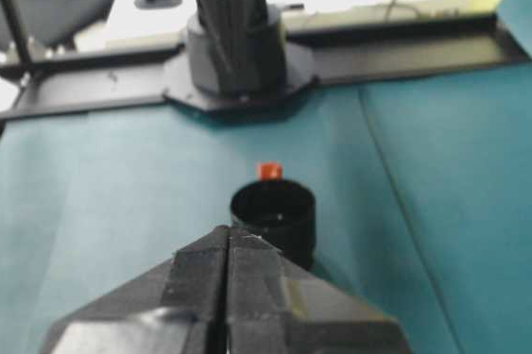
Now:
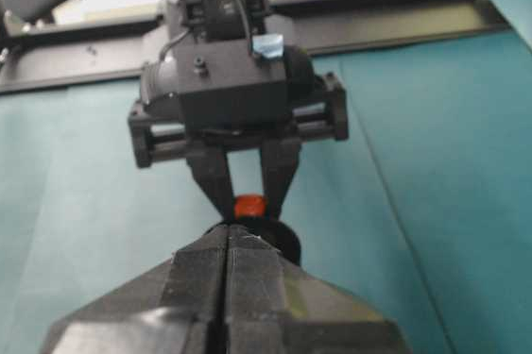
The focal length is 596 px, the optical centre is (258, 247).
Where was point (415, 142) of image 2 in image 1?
[434, 171]
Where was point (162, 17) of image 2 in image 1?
[183, 46]
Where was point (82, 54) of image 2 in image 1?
[103, 80]
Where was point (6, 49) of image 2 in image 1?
[28, 74]
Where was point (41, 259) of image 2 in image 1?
[56, 281]
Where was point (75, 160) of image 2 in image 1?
[93, 183]
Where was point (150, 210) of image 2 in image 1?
[167, 235]
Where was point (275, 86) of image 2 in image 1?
moved
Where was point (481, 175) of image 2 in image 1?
[501, 205]
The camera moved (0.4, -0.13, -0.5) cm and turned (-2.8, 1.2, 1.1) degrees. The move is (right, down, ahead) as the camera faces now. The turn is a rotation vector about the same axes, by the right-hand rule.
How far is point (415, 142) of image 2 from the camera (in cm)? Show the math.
In image 1: (434, 171)
Lens distortion: small
With the camera's turn undone = (434, 171) rotated by (2.8, -1.2, -1.1) degrees = (420, 138)
Shift in x = 420 - 415 = 5 px, too small to triangulate
Depth by eye: about 62.5 cm
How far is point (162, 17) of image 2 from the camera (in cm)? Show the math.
In image 1: (183, 46)
Lens distortion: small
With the camera's turn undone = (183, 46) rotated by (2.8, -1.2, -1.1) degrees = (165, 14)
Shift in x = 165 - 162 = 3 px, too small to triangulate
Depth by eye: about 90.7 cm
